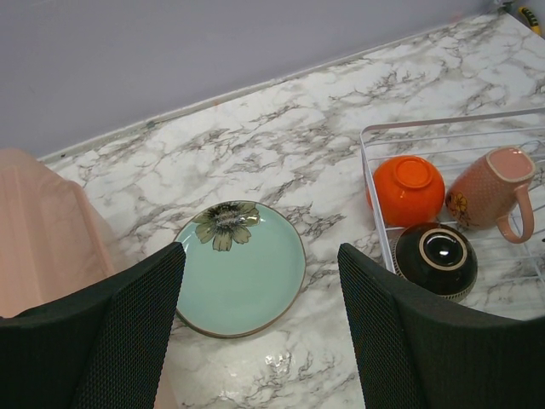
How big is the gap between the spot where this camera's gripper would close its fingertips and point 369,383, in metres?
0.07

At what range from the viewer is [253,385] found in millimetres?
417

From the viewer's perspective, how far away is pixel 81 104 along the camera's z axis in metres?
0.60

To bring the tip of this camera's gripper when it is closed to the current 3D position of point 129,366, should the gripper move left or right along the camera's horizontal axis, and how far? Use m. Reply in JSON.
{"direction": "left", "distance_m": 0.036}

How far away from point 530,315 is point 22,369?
0.54m

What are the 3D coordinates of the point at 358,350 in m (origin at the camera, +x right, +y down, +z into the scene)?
(0.030, 0.050, 0.118)

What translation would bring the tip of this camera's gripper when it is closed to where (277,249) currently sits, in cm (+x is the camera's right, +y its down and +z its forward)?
(1.0, 4.0, 33.6)

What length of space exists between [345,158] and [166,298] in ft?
1.61

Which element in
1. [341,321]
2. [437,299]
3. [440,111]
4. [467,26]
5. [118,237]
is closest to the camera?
[437,299]

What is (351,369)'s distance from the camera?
16.39 inches

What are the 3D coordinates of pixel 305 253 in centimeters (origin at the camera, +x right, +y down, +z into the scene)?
(4.2, 6.2, 46.2)

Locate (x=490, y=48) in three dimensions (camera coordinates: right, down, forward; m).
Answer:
(0.443, -0.327, 0.676)

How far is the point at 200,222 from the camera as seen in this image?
1.674 feet

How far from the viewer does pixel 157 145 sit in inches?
24.79

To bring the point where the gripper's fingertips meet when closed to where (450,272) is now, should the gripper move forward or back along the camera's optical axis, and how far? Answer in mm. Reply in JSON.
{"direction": "forward", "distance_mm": 233}

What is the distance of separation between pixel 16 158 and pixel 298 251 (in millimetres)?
354

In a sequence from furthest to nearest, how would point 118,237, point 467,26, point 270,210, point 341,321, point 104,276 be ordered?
point 467,26
point 118,237
point 270,210
point 341,321
point 104,276

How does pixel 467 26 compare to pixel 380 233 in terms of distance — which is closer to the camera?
pixel 380 233

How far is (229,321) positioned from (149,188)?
282mm

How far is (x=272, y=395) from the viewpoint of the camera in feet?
1.34

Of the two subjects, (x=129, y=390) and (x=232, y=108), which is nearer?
(x=129, y=390)

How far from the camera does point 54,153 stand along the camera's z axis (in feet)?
2.12

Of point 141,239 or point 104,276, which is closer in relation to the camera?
point 104,276

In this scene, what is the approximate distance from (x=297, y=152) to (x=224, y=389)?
0.39m

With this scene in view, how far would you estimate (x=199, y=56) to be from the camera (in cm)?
60.2

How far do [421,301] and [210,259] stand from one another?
42.9cm

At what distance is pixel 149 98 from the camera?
63.8 cm
